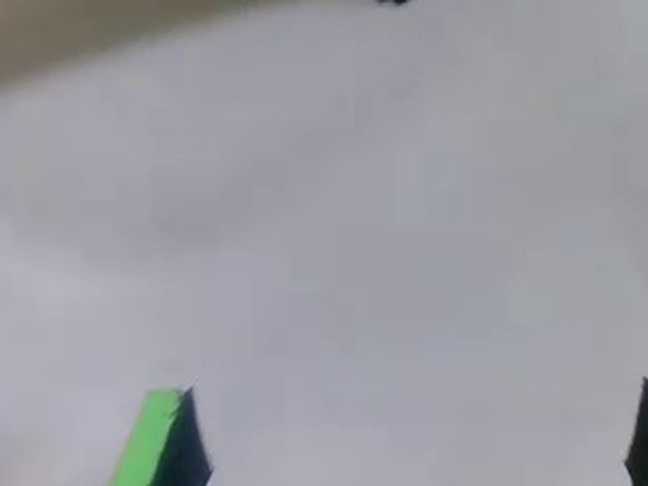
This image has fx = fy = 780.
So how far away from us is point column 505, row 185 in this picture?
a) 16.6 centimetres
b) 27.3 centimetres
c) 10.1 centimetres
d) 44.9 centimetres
d
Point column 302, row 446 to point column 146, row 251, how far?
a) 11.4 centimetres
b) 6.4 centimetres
a
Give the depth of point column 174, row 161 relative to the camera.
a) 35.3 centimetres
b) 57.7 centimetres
a
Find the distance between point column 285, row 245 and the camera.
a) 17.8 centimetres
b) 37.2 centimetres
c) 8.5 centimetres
b
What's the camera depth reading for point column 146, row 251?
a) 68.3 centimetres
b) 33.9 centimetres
b
